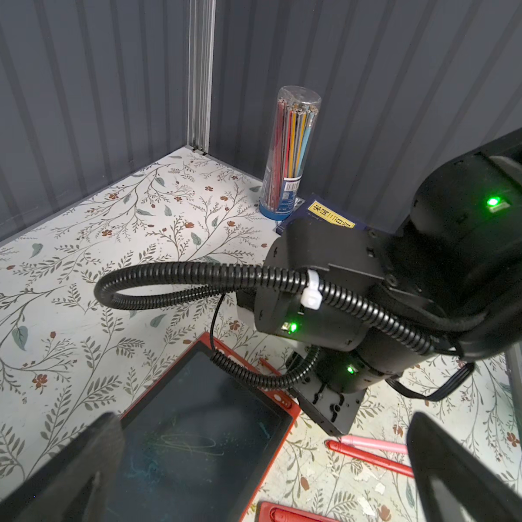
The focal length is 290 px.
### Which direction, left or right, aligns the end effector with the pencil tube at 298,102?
right

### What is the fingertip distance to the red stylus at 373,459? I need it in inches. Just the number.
11.1

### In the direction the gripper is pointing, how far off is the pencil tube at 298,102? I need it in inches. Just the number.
16.9

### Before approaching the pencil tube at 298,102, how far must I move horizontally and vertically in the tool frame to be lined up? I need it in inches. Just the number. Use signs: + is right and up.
[2.2, 3.5]

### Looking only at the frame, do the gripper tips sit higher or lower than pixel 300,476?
higher

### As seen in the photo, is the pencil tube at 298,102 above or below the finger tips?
above

